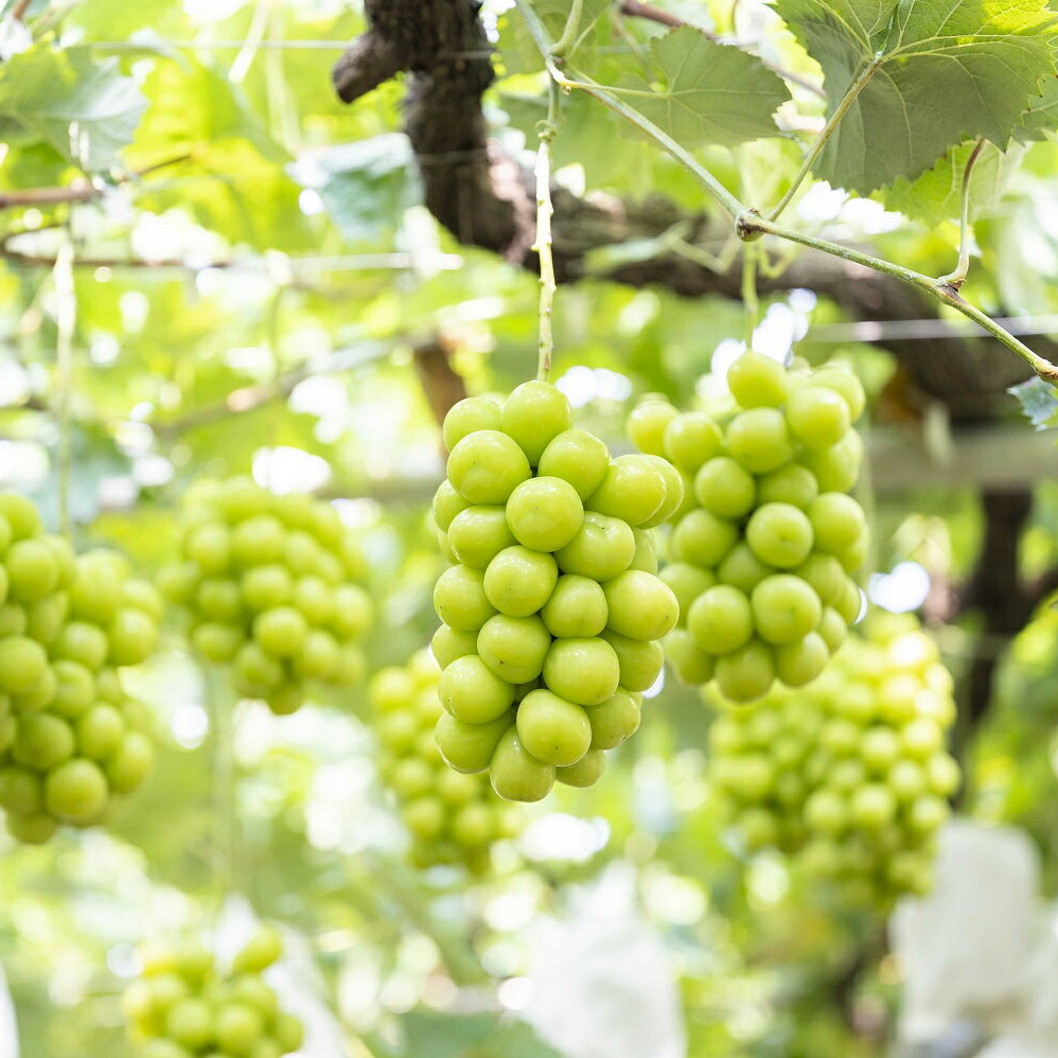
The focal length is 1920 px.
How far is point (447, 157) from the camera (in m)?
1.237
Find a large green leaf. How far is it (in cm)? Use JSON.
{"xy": [51, 108], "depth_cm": 110.9}
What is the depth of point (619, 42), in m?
1.123
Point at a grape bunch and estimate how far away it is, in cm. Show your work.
Pixel: (546, 593)
Edges: (540, 799), (549, 385)
Size in the image = √((549 - 540)² + (799 - 385)²) = 414 px
Physical size ≈ 18.9 cm
Distance from the camera = focal length × physical size / size in the image = 1920 × 18.9 / 414 = 87.7 cm
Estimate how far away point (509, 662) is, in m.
0.865
